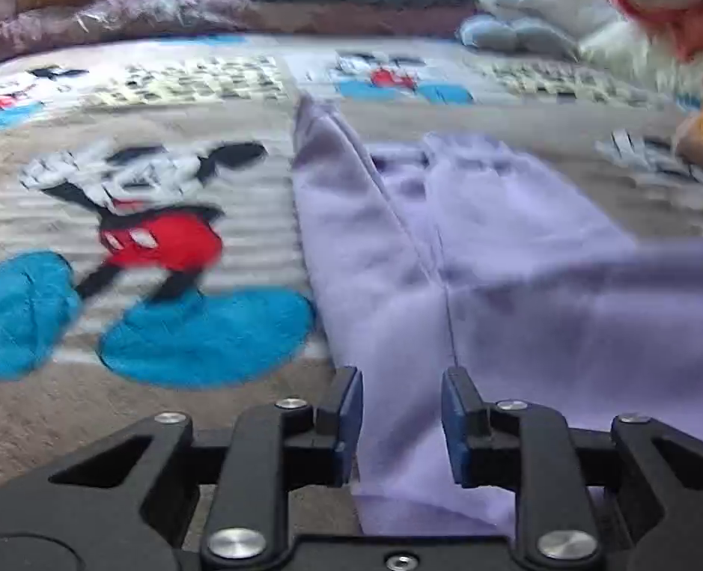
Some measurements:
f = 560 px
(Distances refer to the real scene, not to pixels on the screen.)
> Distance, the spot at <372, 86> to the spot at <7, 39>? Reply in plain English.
Around 999 mm.
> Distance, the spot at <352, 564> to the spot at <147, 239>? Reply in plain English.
Around 300 mm.
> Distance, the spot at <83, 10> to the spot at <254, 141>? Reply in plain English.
Around 936 mm.
